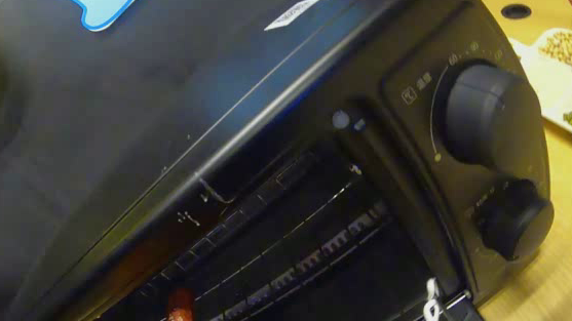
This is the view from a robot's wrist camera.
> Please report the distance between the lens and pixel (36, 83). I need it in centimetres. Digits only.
36.5
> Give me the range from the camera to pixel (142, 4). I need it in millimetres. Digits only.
371
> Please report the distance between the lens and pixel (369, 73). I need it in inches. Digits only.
3.3
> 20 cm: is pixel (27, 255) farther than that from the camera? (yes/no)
yes
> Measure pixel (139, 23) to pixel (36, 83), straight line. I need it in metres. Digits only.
0.181
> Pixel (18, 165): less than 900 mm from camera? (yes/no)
yes
